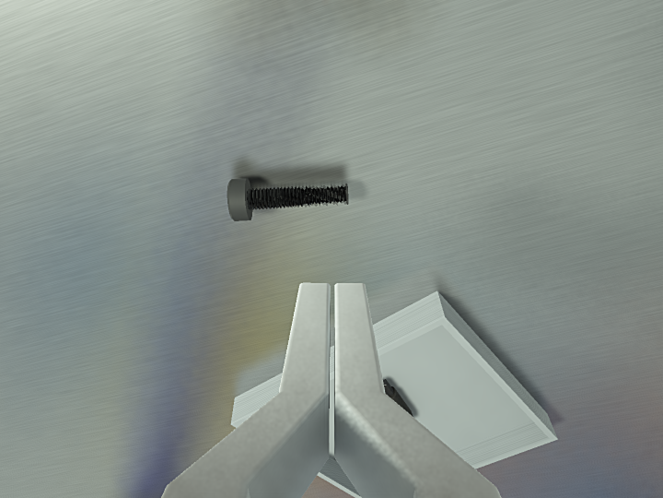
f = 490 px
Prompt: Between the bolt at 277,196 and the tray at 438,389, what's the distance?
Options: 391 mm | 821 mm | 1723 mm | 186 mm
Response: 186 mm

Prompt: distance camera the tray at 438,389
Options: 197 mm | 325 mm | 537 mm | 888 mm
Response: 325 mm

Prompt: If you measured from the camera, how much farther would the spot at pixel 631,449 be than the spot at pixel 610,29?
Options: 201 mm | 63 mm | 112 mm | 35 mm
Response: 201 mm

